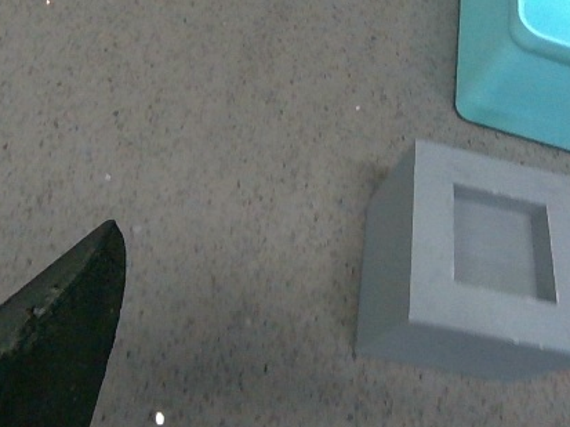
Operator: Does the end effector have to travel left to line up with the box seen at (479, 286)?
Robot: no
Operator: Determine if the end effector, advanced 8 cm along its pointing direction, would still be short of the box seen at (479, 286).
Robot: yes
